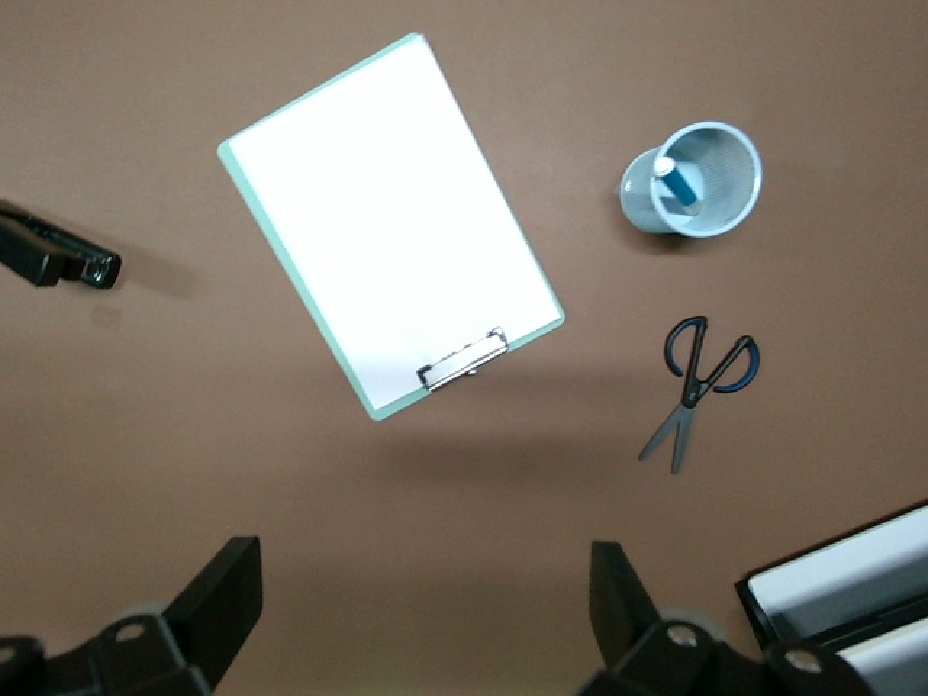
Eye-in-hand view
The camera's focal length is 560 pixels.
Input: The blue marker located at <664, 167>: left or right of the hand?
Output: right
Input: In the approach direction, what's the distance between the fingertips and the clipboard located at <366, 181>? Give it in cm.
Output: 39.9
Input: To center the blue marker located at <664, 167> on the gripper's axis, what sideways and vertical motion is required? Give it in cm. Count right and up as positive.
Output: [16.5, 16.9]
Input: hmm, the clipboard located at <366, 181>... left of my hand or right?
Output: left
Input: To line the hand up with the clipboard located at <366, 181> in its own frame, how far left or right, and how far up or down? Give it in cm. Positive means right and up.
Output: [-8.3, 17.7]
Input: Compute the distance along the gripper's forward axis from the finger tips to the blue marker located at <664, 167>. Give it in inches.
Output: 11.3
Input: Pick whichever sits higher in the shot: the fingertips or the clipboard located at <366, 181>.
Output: the clipboard located at <366, 181>
